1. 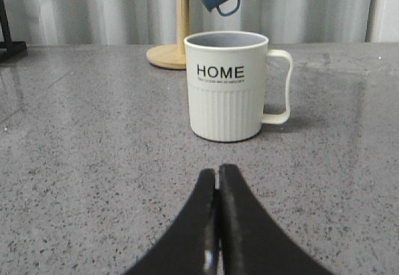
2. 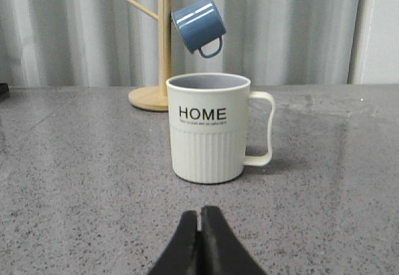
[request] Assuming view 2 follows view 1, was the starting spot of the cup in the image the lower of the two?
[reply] no
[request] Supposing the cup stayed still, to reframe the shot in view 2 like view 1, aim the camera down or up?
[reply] down
